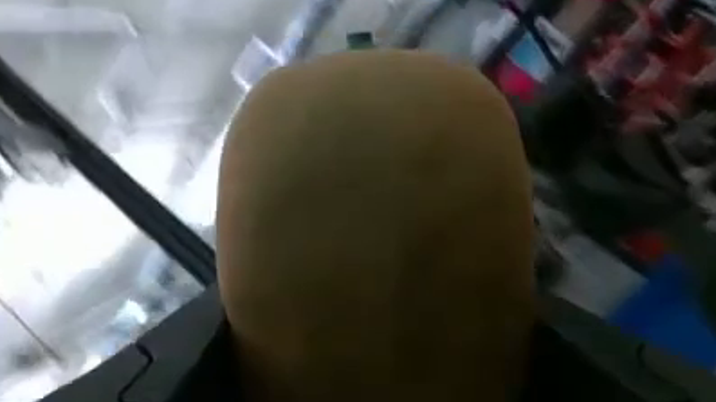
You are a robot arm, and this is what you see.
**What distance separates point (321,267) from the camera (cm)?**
Its depth is about 8.0 cm.

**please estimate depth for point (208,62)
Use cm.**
326.0 cm, roughly.

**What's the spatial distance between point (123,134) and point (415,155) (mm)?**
The distance is about 3283 mm.

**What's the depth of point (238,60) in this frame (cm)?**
Looks like 349.9 cm.

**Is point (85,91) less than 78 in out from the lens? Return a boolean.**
False

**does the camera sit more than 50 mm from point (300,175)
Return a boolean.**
True

